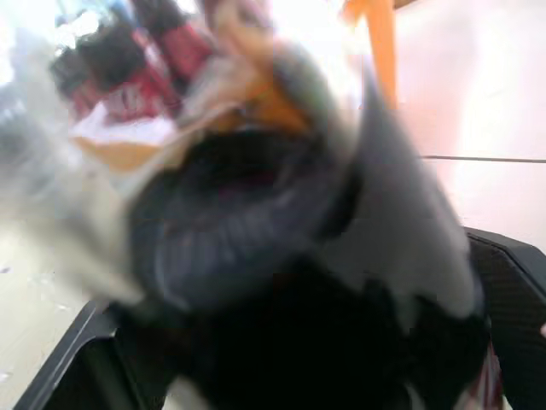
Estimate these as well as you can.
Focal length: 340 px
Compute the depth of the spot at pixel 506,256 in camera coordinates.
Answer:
Approximately 65 mm
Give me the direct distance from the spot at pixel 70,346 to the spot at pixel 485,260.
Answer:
Approximately 83 mm
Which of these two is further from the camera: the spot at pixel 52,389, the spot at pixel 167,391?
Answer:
The spot at pixel 167,391
